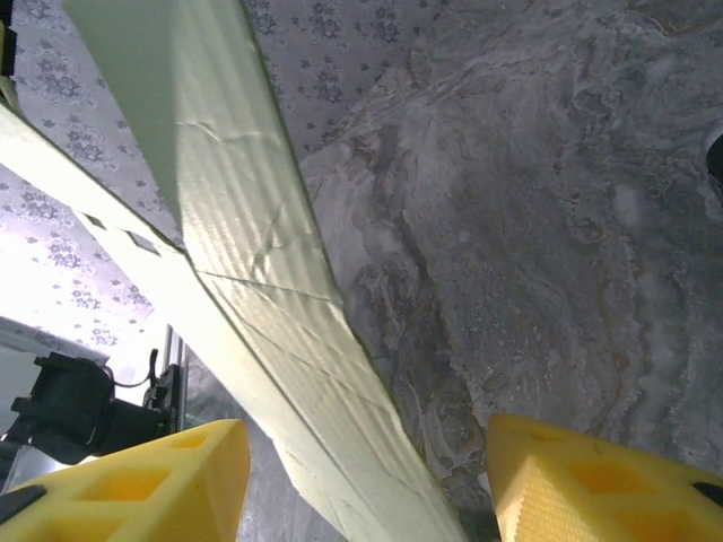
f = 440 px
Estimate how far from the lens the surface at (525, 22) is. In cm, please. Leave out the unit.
43.5
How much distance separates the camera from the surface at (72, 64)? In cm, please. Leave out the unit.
54.6
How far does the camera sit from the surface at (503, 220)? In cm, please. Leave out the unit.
32.2
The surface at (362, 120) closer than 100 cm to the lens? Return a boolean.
true
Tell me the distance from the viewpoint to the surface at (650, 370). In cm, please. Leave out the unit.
21.0
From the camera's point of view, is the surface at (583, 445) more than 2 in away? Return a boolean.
true
